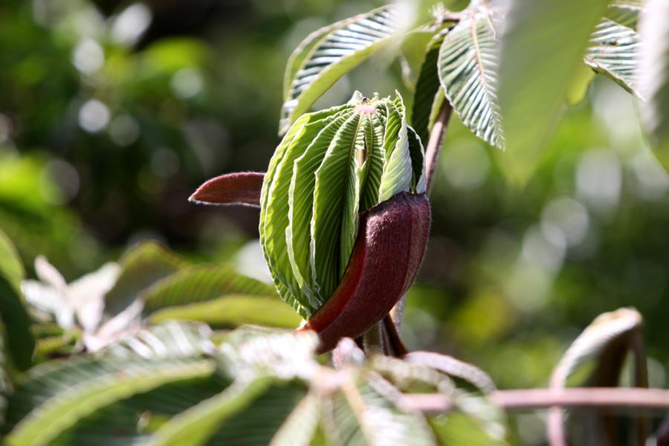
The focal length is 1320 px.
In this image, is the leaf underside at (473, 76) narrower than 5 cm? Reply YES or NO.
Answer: YES.
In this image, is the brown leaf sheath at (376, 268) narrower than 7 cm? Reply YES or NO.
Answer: YES.
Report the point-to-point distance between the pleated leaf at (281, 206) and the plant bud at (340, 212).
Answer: About 2.7 cm.
